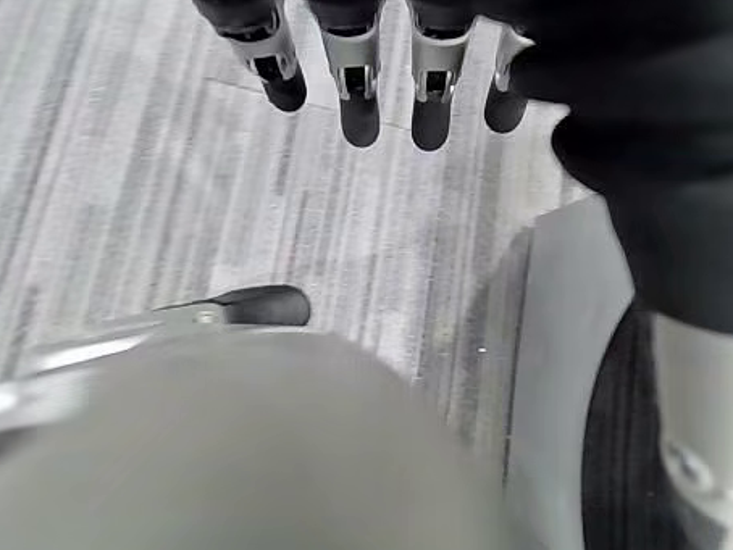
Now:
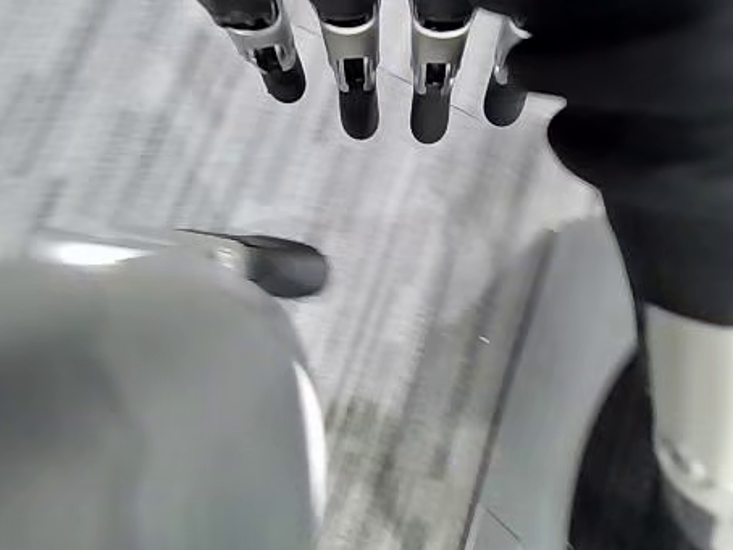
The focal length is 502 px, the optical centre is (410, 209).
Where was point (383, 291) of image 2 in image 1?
[369, 325]
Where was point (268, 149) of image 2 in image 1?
[229, 213]
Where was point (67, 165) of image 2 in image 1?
[38, 271]
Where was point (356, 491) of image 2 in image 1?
hidden
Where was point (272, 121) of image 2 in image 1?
[227, 186]
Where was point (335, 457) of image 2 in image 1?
hidden
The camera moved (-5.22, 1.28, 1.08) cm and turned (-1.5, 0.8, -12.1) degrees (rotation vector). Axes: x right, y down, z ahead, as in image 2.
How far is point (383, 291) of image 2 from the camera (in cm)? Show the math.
Same point in image 1: (369, 325)
Lens distortion: small
With the camera's turn undone = (369, 325) rotated by (1.5, -0.8, 12.1) degrees = (340, 300)
Disparity in x = 340 - 383 = -43 px
Pixels from centre = 340 - 410 = -70 px
Depth = (focal length * move right - pixels from centre * move ahead) / disparity = (502 * (-5.22) - (-70) * 1.08) / (-43) = (-2620.44 - (-75.6)) / (-43) = -2544.84 / (-43) = 59.2 cm
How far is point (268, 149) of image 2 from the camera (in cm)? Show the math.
Same point in image 1: (229, 213)
Lens distortion: small
With the camera's turn undone = (229, 213) rotated by (1.5, -0.8, 12.1) degrees = (225, 161)
Disparity in x = 225 - 268 = -43 px
Pixels from centre = 225 - 410 = -185 px
Depth = (focal length * move right - pixels from centre * move ahead) / disparity = (502 * (-5.22) - (-185) * 1.08) / (-43) = (-2620.44 - (-199.8)) / (-43) = -2420.64 / (-43) = 56.3 cm
